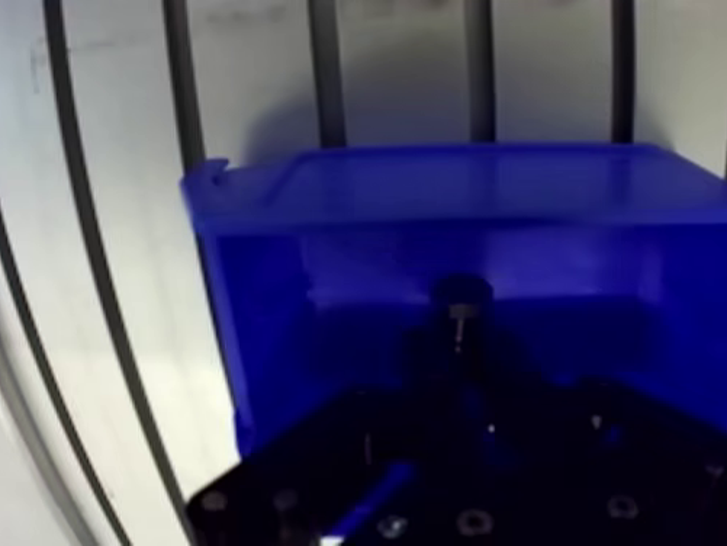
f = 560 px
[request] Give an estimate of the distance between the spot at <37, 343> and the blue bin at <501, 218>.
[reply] Approximately 22.2 cm
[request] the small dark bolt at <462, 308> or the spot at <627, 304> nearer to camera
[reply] The small dark bolt at <462, 308>
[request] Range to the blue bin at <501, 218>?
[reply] Approximately 10.9 cm
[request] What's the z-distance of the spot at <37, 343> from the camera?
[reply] Approximately 22.9 cm
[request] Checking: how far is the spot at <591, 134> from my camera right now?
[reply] Approximately 17.6 cm
